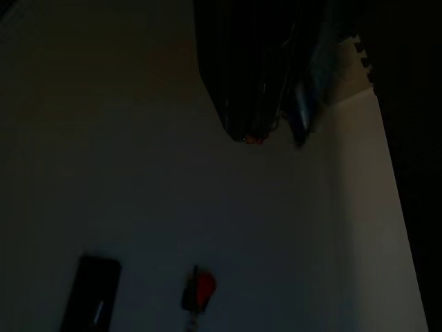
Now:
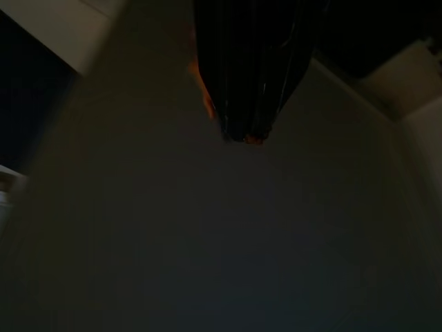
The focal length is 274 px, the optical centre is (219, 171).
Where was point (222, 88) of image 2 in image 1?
on the gripper
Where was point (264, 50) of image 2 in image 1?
on the gripper
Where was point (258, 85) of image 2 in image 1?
on the gripper
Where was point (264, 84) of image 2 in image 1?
on the gripper
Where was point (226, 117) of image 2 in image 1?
on the gripper
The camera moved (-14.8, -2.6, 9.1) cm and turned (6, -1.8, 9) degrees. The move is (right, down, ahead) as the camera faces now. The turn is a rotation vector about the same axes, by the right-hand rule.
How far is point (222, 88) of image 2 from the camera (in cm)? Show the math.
Same point in image 1: it moves with the camera, so can't triangulate
Depth by eye ≈ 8.1 cm
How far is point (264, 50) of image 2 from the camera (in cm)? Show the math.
Same point in image 1: it moves with the camera, so can't triangulate
Depth by eye ≈ 6.6 cm
